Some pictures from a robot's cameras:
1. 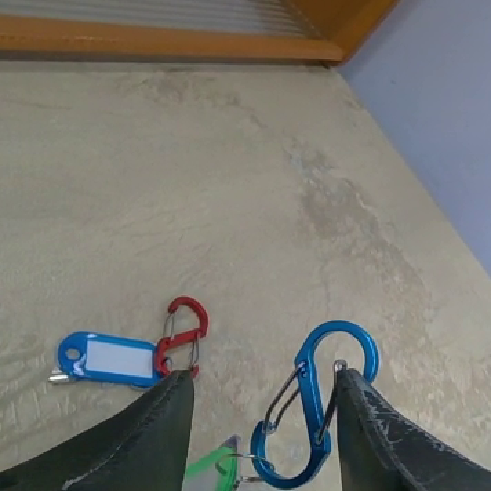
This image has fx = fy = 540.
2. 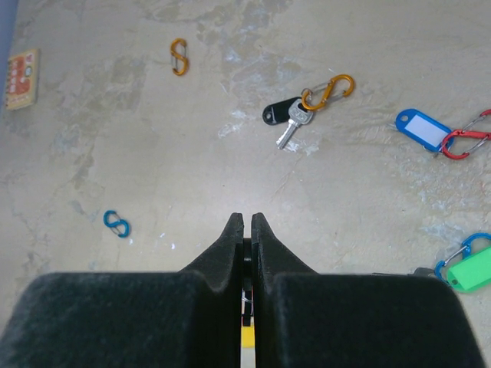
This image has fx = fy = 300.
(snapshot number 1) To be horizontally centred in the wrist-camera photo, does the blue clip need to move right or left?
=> Right
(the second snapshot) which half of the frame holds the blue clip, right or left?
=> Left
